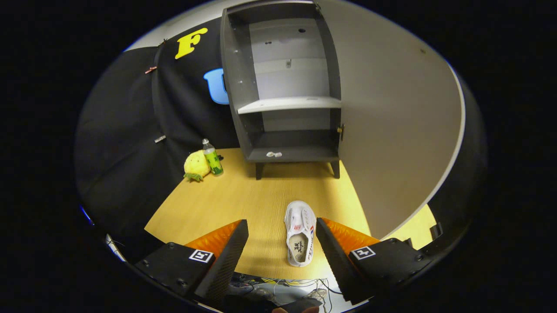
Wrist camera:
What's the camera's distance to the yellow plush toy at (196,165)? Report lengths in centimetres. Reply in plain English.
The yellow plush toy at (196,165) lies at roughly 60.5 cm from the camera.
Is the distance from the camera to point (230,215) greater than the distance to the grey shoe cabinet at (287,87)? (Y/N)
N.
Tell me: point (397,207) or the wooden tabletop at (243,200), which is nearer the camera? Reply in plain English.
Between point (397,207) and the wooden tabletop at (243,200), the lens is nearest to point (397,207).
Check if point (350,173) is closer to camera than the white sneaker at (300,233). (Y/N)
N.
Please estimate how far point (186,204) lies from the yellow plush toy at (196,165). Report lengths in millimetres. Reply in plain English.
Measured point to point, point (186,204) and the yellow plush toy at (196,165) are 223 mm apart.
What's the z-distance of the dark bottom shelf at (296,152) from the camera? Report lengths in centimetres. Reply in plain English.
The dark bottom shelf at (296,152) is at a depth of 52.3 cm.
